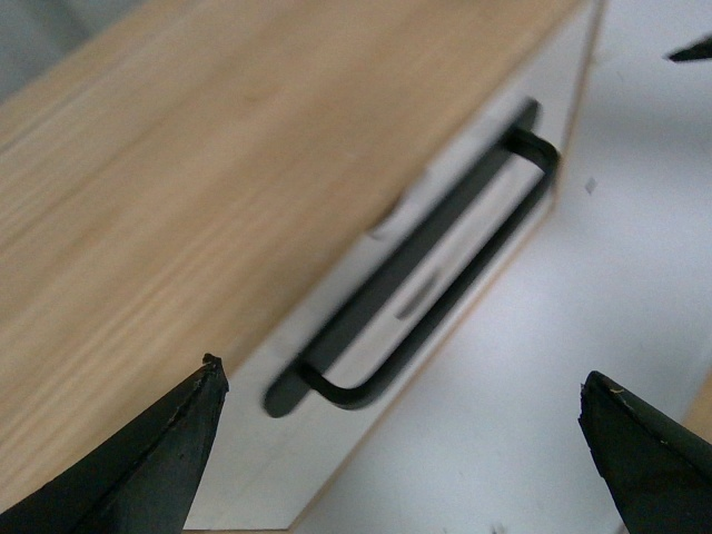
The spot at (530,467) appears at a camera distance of 304mm.
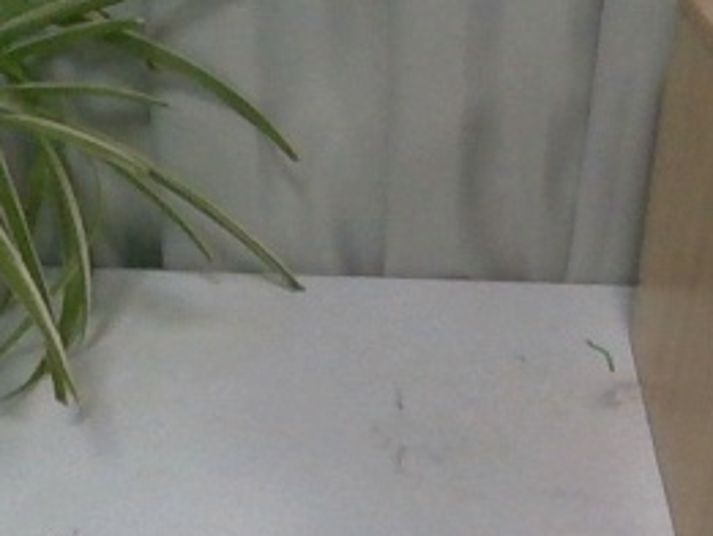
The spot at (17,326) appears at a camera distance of 640mm.
